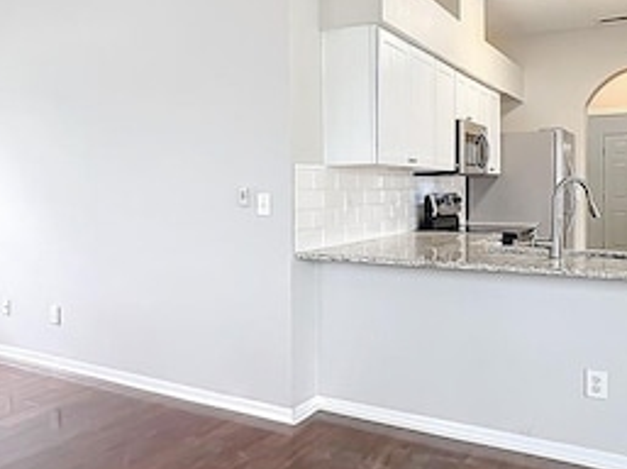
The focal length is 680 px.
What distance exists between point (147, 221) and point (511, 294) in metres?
2.09

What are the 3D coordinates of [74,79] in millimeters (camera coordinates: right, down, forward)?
(-1661, -1078, 4384)

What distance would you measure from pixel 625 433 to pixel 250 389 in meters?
1.79

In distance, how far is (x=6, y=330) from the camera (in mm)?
4875

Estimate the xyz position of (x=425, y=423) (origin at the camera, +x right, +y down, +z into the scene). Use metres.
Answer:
(0.54, 0.98, 3.84)

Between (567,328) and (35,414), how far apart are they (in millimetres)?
2809

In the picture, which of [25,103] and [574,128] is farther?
[574,128]

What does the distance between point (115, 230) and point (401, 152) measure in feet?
6.14

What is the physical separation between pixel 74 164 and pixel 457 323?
2623 mm

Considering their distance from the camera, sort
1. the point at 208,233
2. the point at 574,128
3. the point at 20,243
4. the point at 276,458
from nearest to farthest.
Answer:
1. the point at 276,458
2. the point at 208,233
3. the point at 20,243
4. the point at 574,128

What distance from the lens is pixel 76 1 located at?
433cm

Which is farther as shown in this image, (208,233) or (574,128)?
(574,128)

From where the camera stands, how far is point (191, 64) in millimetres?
3930

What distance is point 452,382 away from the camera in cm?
378

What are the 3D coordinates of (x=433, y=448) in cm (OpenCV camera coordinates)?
(54, 104, 363)

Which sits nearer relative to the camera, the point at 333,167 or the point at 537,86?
the point at 333,167

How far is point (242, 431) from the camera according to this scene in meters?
3.66

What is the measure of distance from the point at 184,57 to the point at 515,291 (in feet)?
7.27

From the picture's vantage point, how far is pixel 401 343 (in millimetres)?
3882

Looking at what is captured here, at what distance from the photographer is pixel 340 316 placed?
4.01 metres

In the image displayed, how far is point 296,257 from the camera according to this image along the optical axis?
12.4 feet

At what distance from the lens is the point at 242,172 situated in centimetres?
383

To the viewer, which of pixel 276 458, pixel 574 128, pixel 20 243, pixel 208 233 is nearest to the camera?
pixel 276 458
